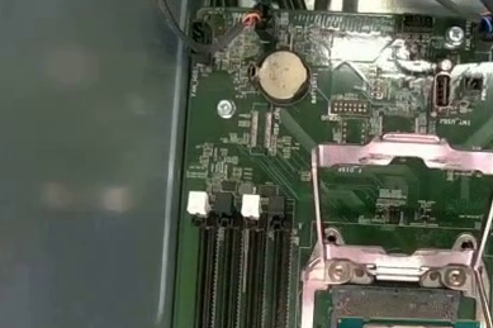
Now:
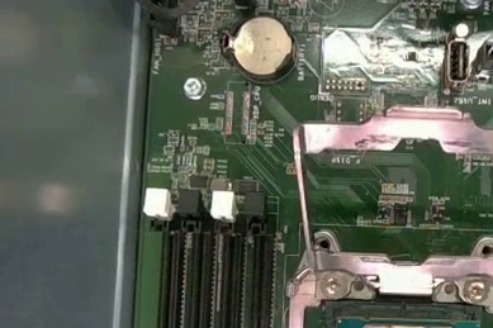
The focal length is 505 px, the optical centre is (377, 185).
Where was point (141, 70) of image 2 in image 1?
[182, 93]
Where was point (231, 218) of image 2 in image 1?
[257, 216]
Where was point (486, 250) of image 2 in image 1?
[464, 245]
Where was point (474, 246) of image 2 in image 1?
[455, 241]
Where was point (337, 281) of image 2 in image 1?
[342, 269]
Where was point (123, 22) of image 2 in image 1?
[169, 54]
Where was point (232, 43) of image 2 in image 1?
[258, 73]
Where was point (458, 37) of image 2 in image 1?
[443, 71]
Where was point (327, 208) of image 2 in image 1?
[334, 209]
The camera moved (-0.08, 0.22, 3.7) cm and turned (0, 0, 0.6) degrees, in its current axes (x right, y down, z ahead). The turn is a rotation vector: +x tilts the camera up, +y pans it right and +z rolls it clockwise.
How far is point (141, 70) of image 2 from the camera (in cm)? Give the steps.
In image 1: (182, 93)
Lens distortion: small
Without the rotation = (182, 93) rotated by (0, 0, -0.6) degrees = (181, 95)
Shift in x = 181 - 141 = 40 px
Pixels from centre = 181 - 377 = -196 px
Depth = (focal length × move right - pixels from centre × move ahead) / shift = (505 × (-0.08) - (-196) × 3.7) / 40 = (-40.4 - (-725.2)) / 40 = 684.8 / 40 = 17.1 cm
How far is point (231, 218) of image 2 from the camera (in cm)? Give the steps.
In image 1: (257, 216)
Lens distortion: small
Without the rotation = (257, 216) rotated by (0, 0, -0.6) degrees = (257, 217)
Shift in x = 257 - 231 = 26 px
Pixels from centre = 257 - 377 = -120 px
Depth = (focal length × move right - pixels from centre × move ahead) / shift = (505 × (-0.08) - (-120) × 3.7) / 26 = (-40.4 - (-444)) / 26 = 403.6 / 26 = 15.5 cm
